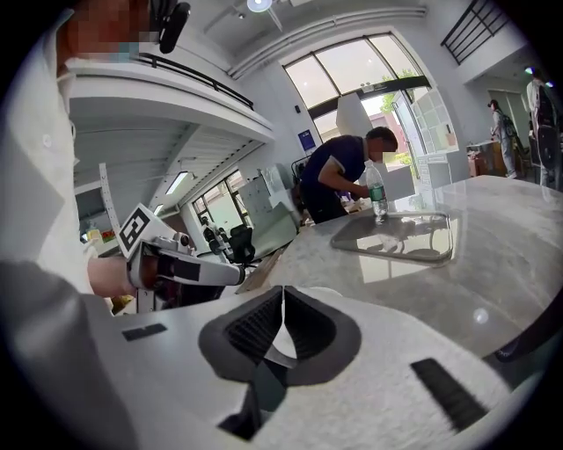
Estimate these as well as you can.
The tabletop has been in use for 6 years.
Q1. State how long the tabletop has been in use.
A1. 6 years

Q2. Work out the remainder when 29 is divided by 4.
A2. The remainder is 1

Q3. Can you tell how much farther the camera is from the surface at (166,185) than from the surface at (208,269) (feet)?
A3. 9.6 ft.

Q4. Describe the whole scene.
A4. A wide-angle view shows a bright indoor workspace with a high ceiling, large windows and a shiny grey table. A person in a dark shirt leans over by the table, near a clear plastic bottle and a tray, while other people stand in the background. A dark gripper is in the foreground, and someone in white is close by on the left.

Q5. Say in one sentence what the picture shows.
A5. It shows a gripper's view of a bright workshop-like room where a person in dark clothing bends over next to a glossy table.

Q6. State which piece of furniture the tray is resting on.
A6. The tray is on the shiny grey table.

